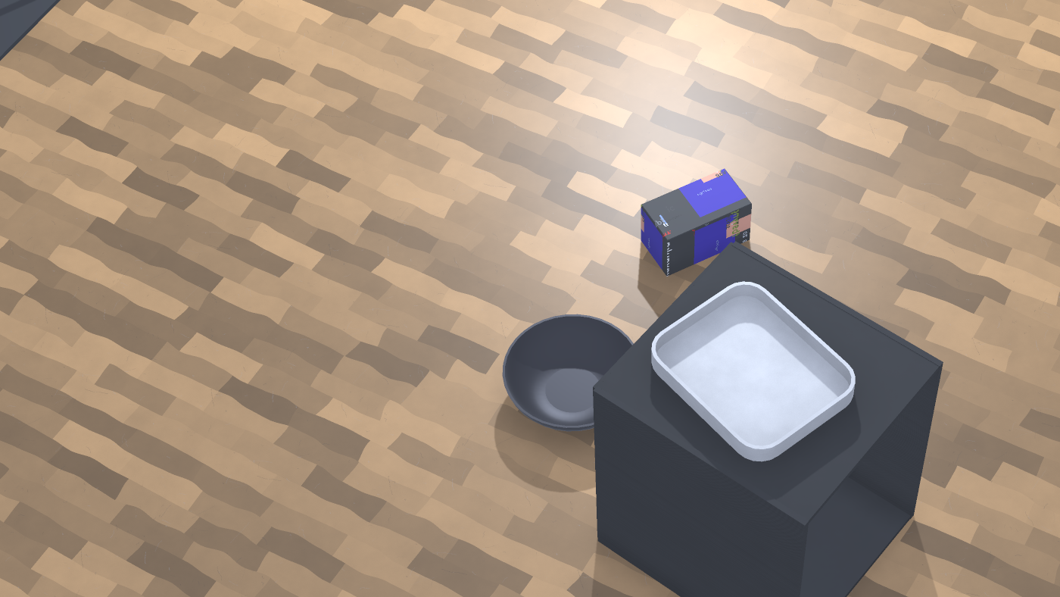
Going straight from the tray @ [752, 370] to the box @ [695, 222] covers 0.46 metres.
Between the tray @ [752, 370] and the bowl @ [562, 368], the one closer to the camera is the tray.
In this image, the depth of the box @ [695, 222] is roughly 2.69 metres.
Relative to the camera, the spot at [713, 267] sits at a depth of 2.35 metres.
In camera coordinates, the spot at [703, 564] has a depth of 2.35 metres.
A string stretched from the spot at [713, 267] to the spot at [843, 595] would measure 0.41 metres.
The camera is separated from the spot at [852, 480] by 2.53 metres.
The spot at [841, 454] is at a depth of 2.19 metres.
